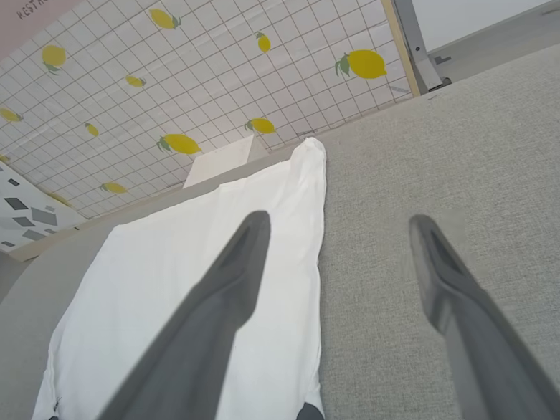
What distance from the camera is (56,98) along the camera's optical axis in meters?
1.038

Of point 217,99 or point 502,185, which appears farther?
point 217,99

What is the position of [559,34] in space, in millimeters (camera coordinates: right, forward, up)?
(755, 827, 477)

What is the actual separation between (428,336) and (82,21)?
1.003 meters

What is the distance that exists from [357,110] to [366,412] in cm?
83.8

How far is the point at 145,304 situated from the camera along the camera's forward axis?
1.303ft

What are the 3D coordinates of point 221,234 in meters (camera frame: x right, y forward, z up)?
(-0.062, 0.400, -0.026)

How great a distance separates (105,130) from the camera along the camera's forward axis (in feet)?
3.624

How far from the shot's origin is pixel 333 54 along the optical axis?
0.838 metres

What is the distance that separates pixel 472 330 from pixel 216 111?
3.320ft

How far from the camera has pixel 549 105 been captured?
0.281m

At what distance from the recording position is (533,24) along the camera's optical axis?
0.858m

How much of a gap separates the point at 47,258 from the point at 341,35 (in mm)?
752

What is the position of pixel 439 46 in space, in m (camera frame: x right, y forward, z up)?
(0.461, 0.941, 0.473)

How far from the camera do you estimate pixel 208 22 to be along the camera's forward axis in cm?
82.4

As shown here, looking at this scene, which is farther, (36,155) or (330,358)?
(36,155)

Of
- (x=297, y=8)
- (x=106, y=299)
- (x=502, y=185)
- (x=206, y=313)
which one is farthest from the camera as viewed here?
(x=297, y=8)

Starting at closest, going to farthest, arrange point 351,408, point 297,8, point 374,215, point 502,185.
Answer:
1. point 351,408
2. point 502,185
3. point 374,215
4. point 297,8

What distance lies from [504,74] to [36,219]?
1.641 meters

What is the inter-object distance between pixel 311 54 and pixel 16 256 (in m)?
1.619

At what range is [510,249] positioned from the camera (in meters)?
0.221

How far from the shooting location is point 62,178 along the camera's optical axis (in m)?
1.282

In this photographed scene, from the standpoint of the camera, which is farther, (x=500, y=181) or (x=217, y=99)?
(x=217, y=99)
